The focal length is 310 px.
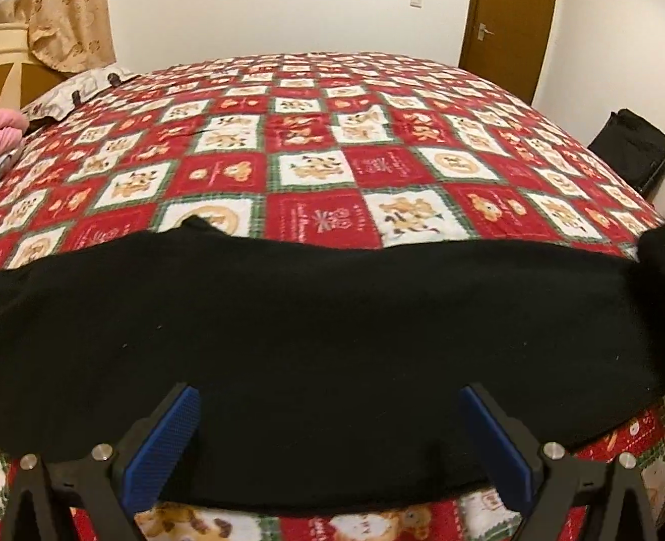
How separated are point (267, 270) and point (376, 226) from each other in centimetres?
10.3

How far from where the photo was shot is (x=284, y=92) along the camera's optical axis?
0.53 meters

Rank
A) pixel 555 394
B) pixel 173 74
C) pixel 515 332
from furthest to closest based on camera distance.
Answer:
pixel 173 74
pixel 515 332
pixel 555 394

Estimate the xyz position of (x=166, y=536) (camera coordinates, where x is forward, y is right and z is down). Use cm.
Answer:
(8.7, -7.8, 12.1)

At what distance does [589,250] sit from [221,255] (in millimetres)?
321

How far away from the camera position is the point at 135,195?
250 mm

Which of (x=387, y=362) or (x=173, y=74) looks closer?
(x=387, y=362)

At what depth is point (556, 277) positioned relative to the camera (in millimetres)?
189

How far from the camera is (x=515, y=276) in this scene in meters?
0.19

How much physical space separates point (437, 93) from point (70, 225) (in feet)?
2.39

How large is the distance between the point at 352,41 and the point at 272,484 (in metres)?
2.35

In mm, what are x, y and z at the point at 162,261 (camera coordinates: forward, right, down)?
(167, -103, -7)

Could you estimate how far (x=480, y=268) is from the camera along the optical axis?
0.19 m

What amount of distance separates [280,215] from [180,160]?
16.3 centimetres

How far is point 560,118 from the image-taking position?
1916 mm

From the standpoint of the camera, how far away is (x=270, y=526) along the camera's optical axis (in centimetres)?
9.9

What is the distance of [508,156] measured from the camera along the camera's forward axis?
0.39m

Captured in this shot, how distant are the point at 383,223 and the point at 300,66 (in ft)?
2.54

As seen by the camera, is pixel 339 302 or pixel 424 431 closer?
pixel 424 431

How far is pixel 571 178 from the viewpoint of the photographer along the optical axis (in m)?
0.38

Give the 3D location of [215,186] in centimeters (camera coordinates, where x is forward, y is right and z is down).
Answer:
(26.1, -10.6, -7.8)

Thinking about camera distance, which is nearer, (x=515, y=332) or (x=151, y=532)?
(x=151, y=532)

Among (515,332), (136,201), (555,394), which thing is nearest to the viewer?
(555,394)
